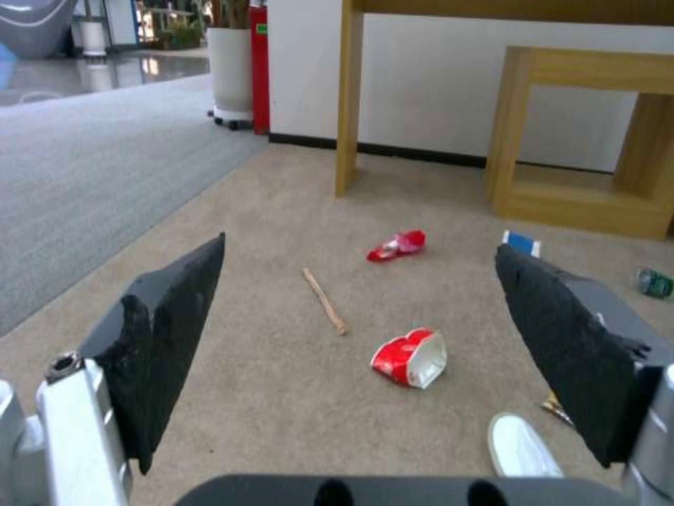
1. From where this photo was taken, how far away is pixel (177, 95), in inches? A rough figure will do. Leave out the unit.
133
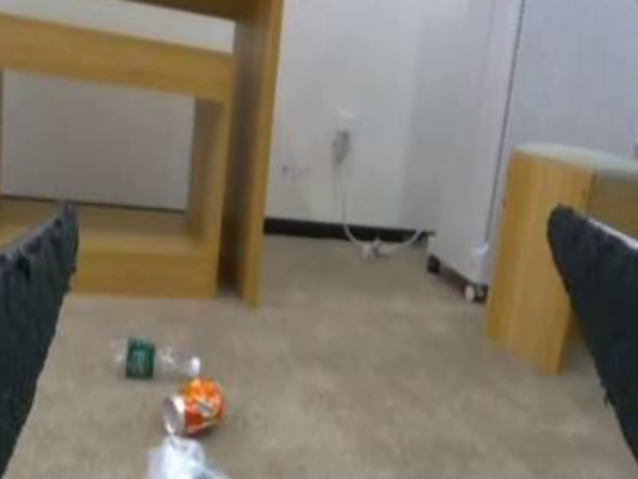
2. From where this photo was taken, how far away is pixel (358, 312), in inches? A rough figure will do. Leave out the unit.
64
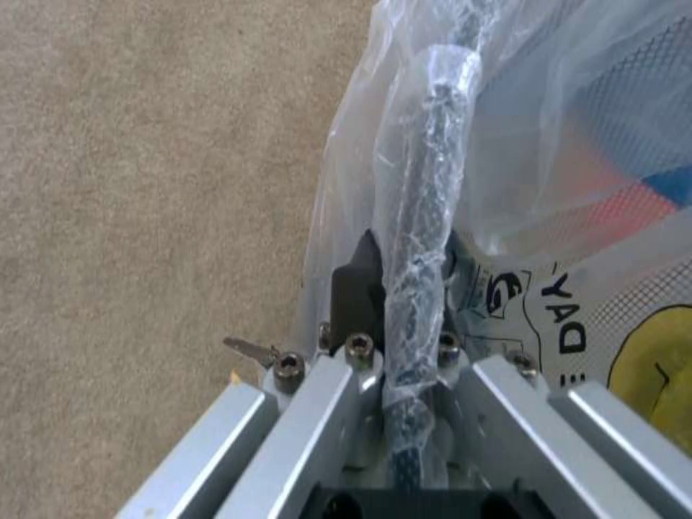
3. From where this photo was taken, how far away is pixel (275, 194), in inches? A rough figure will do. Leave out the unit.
16
